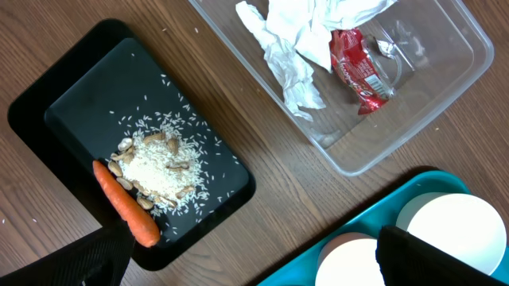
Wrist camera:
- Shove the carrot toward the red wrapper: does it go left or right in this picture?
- Right
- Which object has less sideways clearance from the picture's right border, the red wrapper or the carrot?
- The red wrapper
